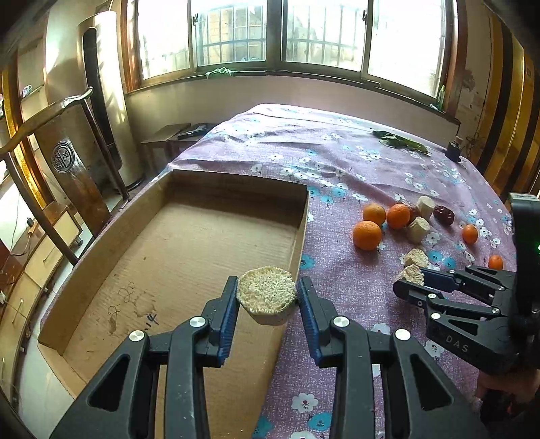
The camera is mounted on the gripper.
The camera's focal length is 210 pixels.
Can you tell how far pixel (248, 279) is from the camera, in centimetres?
11.1 cm
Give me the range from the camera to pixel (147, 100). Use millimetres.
1318 mm
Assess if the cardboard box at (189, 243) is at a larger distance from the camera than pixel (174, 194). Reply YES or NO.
NO
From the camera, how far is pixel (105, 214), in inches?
23.4 in
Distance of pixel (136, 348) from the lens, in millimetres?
56 mm
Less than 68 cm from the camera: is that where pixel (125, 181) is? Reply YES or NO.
NO
